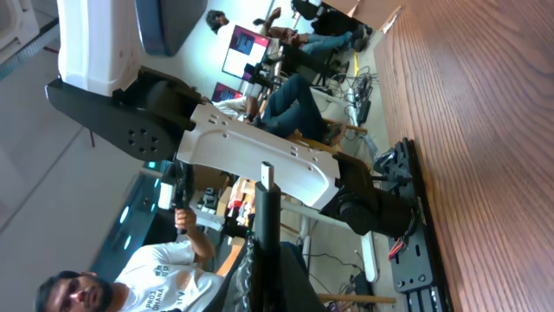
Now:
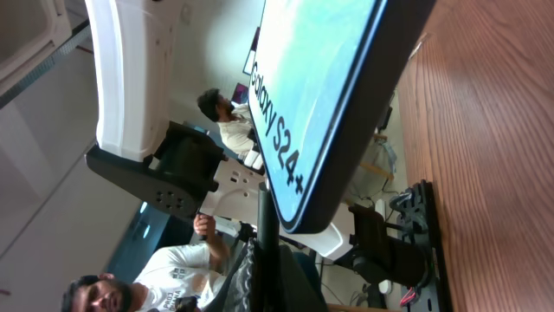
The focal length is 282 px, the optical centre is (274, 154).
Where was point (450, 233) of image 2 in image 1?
[434, 182]
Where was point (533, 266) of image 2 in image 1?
[515, 193]
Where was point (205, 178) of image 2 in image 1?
[181, 117]
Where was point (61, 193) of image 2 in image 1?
[32, 203]
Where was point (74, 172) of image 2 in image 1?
[49, 177]
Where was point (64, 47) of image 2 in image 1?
[31, 46]
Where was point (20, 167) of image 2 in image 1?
out of view
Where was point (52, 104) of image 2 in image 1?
[20, 108]
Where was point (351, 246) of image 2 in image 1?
[336, 189]
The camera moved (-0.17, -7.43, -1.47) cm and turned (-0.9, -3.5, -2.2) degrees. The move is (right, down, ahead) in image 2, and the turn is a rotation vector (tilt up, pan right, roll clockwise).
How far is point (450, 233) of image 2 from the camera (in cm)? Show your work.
Same point in image 1: (434, 182)
Lens distortion: small
Corrected for the turn = (434, 182) rotated by (0.9, 3.5, 2.2) degrees = (456, 185)
Shift in y = 185 - 233 = -48 px
Pixels from centre = 185 - 154 = 31 px
Depth = (focal length * move down - pixels from centre * move ahead) / shift = (282 * (-7.43) - 31 * (-1.47)) / (-48) = (-2095.26 - (-45.57)) / (-48) = -2049.69 / (-48) = 42.7 cm
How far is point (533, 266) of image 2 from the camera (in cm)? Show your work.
Same point in image 1: (515, 193)
Lens distortion: small
Corrected for the turn = (515, 193) rotated by (0.9, 3.5, 2.2) degrees = (544, 201)
Shift in y = 201 - 266 = -65 px
Pixels from centre = 201 - 154 = 47 px
Depth = (focal length * move down - pixels from centre * move ahead) / shift = (282 * (-7.43) - 47 * (-1.47)) / (-65) = (-2095.26 - (-69.09)) / (-65) = -2026.17 / (-65) = 31.2 cm
